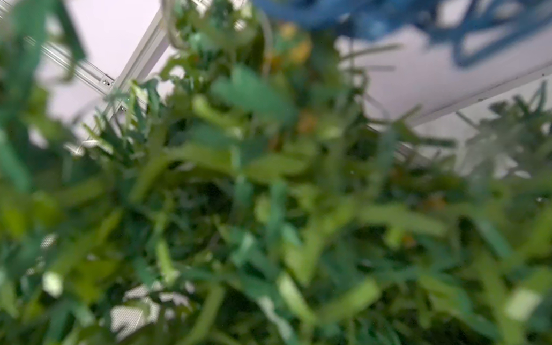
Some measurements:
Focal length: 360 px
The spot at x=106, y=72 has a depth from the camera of 0.72 meters.
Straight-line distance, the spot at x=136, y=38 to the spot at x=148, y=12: 0.07 meters.
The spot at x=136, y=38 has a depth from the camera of 0.62 meters.
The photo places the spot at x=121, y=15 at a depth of 0.58 meters.
